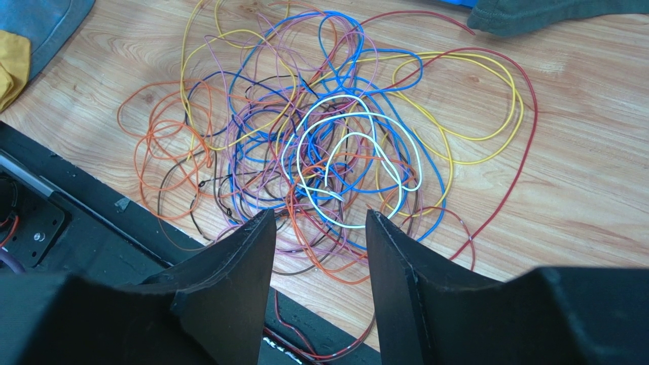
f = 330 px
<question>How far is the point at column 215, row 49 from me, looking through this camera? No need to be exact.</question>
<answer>16 inches</answer>
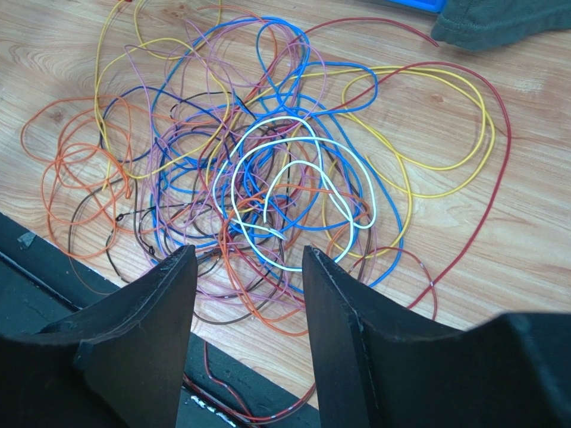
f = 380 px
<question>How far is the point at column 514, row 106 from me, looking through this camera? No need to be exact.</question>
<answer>12 inches</answer>
